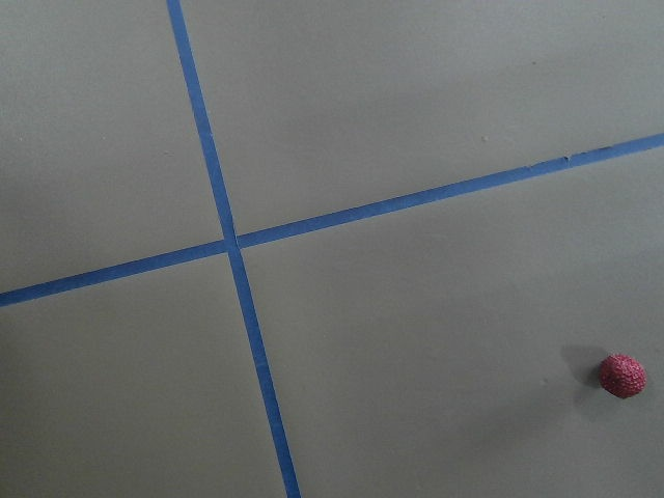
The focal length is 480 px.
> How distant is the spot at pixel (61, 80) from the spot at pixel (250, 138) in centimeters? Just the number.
15
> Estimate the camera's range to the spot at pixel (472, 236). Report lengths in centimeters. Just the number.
37
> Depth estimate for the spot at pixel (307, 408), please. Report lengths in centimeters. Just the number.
36
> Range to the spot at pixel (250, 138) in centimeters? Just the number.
36
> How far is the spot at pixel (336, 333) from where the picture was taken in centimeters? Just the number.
36
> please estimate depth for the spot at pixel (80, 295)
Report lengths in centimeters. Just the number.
36
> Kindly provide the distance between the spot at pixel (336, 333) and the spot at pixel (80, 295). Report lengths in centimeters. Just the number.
19
